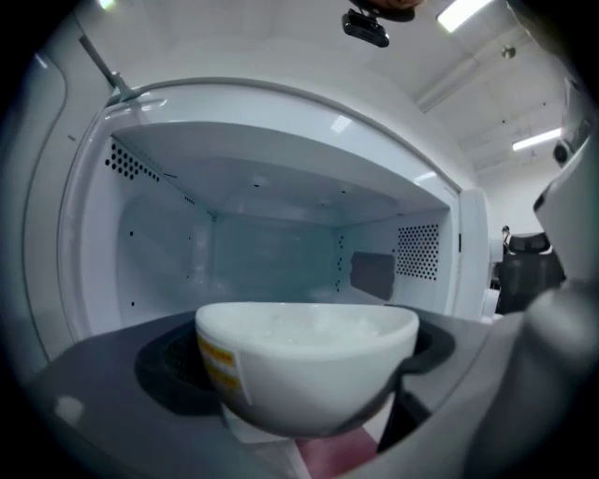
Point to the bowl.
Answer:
(309, 360)

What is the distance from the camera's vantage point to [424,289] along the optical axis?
0.131 metres

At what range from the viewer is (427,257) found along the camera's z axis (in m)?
0.135

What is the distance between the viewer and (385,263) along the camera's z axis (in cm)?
20.6

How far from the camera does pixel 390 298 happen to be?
0.182 m
